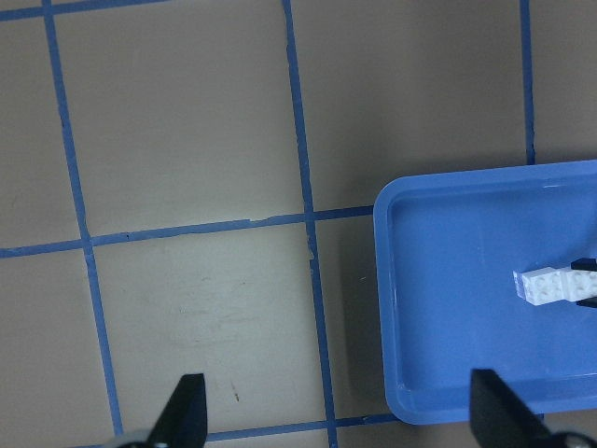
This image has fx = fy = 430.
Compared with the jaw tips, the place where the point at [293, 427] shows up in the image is lower.
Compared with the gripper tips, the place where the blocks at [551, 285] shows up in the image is higher.
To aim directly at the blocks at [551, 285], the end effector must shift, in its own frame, down.
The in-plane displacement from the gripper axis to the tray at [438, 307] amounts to 137 mm right and 68 mm down.
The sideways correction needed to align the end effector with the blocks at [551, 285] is 249 mm right.
